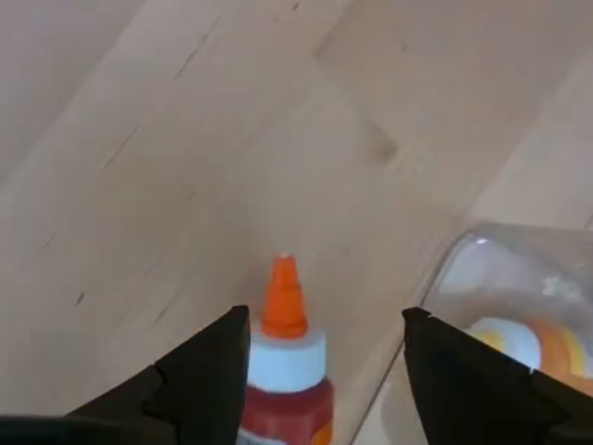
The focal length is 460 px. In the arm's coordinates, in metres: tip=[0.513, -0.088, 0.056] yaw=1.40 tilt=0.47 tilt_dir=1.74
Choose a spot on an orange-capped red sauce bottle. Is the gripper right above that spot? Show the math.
Orange-capped red sauce bottle: pixel (282, 379)
Spot straight below the gripper: (242, 274)
Gap right in the image ~ 0.001 m
Gap up in the image ~ -0.025 m
Image right, in the arm's axes = (cos(yaw), sin(yaw)) = (cos(1.40), sin(1.40)) = (0.170, 0.985)
Image up, in the arm's axes = (-sin(yaw), cos(yaw)) = (-0.985, 0.170)
Move = gap right * image right + gap up * image up = 0.001 * (0.170, 0.985) + (-0.025) * (-0.985, 0.170) = (0.025, -0.003) m
New position = tip + move = (0.513, -0.088) + (0.025, -0.003) = (0.538, -0.091) m
Distance to move = sqrt(0.025**2 + (-0.003)**2) = 0.025 m
Lined up (within 0.02 m)? 0.025 >= 0.02, so no
